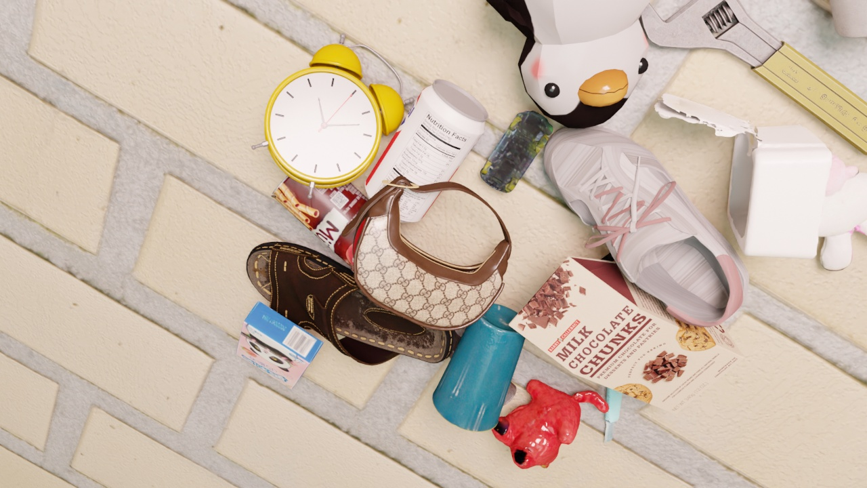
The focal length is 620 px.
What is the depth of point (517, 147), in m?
0.597
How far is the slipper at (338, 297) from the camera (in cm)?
70.1
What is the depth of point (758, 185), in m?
0.479
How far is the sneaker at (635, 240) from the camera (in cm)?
55.9
